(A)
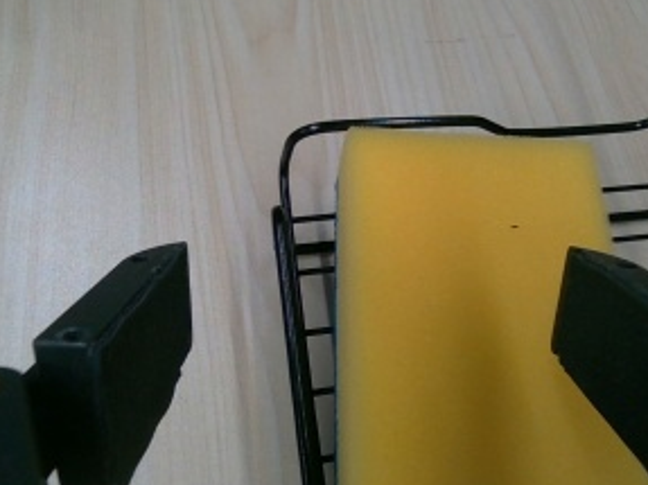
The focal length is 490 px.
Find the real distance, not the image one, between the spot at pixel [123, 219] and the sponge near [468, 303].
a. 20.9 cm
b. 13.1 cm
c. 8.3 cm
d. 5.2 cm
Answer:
b
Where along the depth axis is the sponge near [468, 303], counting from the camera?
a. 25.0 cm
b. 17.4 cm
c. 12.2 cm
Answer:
c
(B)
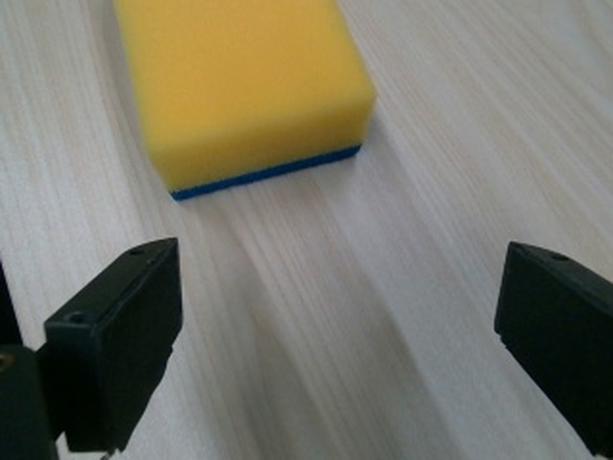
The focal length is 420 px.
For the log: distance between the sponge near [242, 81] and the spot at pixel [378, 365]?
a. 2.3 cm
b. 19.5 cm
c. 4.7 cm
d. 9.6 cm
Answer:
d
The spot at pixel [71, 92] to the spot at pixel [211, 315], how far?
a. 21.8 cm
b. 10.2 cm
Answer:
b
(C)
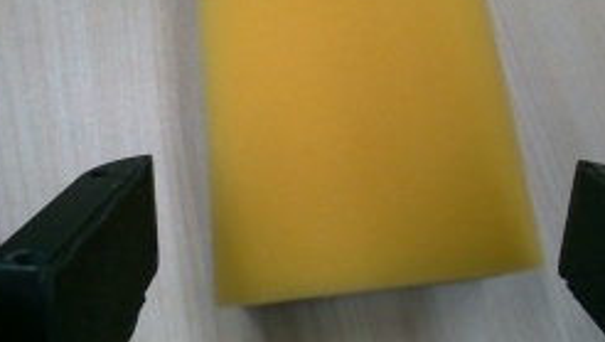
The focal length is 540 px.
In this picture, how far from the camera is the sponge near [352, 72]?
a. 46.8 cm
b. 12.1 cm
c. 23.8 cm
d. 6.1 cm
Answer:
b
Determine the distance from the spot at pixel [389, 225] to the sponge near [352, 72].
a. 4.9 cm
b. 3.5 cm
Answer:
b
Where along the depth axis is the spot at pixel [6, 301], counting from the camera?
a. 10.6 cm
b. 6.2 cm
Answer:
b
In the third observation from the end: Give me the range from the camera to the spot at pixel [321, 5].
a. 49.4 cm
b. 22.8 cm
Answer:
b
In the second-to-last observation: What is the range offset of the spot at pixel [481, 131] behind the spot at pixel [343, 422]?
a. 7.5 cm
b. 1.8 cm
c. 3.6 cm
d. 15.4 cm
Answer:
c
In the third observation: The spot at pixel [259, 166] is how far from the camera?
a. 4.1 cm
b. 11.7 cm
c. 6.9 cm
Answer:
b
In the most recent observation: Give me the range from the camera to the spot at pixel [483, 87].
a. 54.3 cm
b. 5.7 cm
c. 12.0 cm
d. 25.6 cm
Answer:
c
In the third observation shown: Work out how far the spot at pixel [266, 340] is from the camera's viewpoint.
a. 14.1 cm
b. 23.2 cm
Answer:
a
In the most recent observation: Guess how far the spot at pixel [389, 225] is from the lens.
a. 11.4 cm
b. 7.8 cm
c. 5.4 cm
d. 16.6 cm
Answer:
a
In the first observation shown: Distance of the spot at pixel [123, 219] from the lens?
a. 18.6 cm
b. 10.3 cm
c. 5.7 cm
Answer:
a
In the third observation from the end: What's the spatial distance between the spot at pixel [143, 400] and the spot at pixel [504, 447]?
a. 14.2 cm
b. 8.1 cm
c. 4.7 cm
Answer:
b
